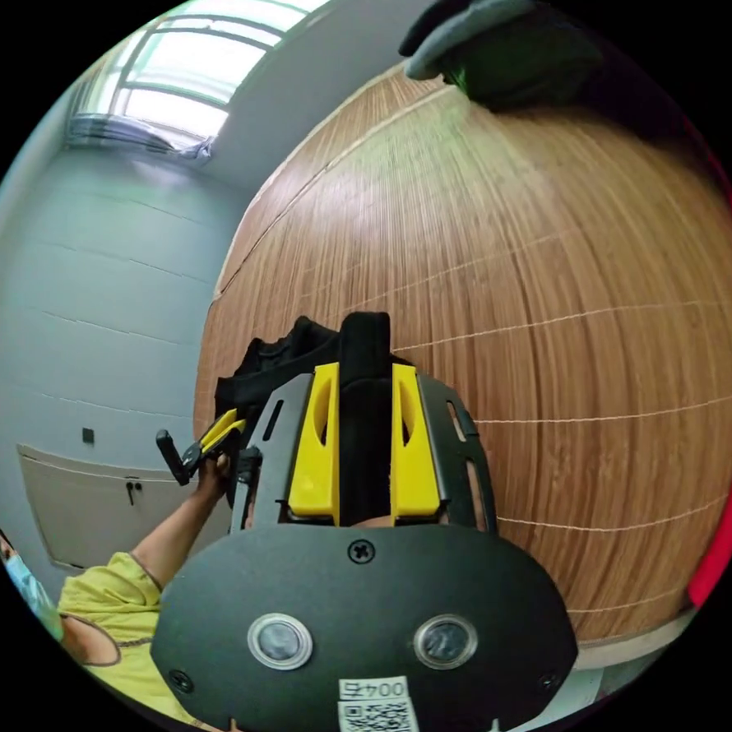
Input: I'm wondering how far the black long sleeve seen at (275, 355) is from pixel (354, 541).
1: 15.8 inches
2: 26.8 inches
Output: 1
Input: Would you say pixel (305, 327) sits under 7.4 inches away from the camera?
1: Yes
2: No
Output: 2
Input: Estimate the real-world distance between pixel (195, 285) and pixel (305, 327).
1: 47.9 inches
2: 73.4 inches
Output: 2
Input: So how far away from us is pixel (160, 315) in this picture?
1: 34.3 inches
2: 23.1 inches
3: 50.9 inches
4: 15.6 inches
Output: 3
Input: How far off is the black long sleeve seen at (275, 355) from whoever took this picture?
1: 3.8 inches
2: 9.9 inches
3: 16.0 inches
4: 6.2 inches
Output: 3
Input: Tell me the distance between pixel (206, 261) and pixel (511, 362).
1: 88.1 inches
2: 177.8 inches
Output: 1
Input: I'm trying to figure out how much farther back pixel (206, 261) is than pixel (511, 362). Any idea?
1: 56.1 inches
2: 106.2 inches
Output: 1
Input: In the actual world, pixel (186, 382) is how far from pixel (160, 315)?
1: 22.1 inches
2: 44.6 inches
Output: 1
